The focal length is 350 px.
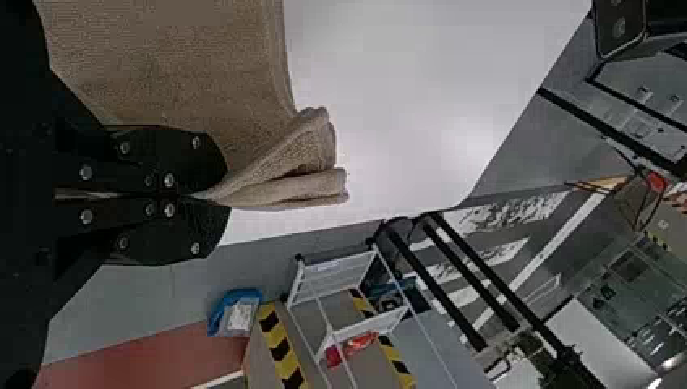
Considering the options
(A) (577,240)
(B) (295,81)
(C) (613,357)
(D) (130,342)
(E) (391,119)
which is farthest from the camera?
(C) (613,357)

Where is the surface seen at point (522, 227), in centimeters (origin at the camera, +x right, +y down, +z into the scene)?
(188.5, 37.7, 380.2)

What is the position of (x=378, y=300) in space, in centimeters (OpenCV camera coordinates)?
(21.1, 77.2, 252.2)

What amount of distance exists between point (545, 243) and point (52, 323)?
203.35 inches

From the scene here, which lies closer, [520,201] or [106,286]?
[106,286]

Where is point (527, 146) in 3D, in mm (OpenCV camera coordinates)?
(1309, -340, 2567)

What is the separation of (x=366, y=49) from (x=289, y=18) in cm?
9.7

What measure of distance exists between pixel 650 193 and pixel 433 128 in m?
3.74

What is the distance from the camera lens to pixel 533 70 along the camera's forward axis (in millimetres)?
564

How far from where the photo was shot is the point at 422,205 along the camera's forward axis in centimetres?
65.9

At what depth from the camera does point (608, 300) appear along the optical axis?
8851 mm

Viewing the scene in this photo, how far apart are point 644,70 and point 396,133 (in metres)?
3.23

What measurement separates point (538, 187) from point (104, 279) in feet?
10.93

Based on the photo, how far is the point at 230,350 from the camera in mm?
2413

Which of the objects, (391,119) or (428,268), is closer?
(391,119)

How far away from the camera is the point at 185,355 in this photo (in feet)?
7.09

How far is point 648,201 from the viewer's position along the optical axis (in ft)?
10.52

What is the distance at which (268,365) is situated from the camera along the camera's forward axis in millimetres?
2140

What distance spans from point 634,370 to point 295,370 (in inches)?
382.88

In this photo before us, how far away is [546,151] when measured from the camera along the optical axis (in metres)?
2.81

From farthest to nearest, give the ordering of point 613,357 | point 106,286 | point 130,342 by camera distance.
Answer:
point 613,357
point 130,342
point 106,286

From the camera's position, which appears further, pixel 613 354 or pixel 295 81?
pixel 613 354

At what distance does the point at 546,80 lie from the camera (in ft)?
6.95
